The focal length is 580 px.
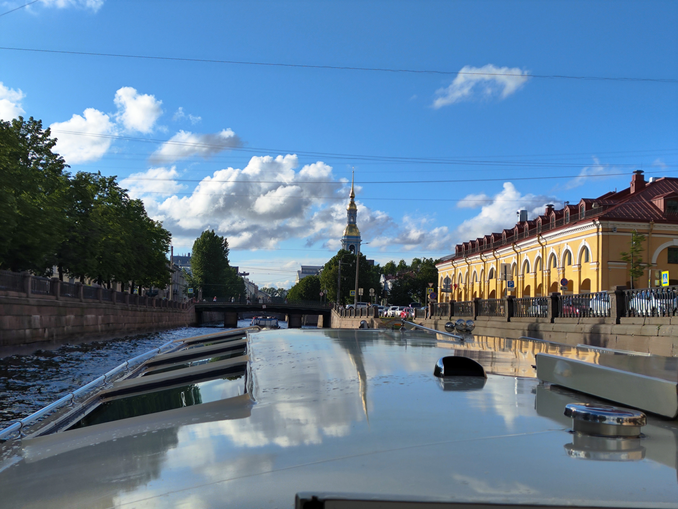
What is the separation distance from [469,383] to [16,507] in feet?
6.38

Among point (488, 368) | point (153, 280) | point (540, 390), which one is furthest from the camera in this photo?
point (153, 280)

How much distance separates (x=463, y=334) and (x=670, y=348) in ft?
27.2

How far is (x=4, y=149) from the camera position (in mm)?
20078

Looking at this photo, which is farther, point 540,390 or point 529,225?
point 529,225

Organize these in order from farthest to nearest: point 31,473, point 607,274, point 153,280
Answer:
point 153,280
point 607,274
point 31,473

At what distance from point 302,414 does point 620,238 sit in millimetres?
36811

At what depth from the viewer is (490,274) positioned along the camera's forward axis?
5297 centimetres

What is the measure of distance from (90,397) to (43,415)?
0.58 meters

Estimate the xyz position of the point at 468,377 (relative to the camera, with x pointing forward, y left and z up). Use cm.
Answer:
(299, -67, -63)

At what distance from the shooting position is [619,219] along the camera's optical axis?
34.7m

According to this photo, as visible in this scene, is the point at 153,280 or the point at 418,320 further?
the point at 153,280

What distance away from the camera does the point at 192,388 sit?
362 cm

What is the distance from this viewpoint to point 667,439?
5.64 ft

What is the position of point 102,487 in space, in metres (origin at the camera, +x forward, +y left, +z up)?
(1.69, 0.69, -0.68)

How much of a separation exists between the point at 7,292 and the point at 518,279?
37249 mm

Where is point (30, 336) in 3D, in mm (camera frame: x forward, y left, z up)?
(18938, 10086, -2676)

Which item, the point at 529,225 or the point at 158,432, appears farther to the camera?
the point at 529,225

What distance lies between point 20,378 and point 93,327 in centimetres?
1423

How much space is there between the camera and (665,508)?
3.79ft

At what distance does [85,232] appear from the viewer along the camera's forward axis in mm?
28766

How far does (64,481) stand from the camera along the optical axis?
6.02 ft

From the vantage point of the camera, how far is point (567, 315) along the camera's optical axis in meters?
17.6
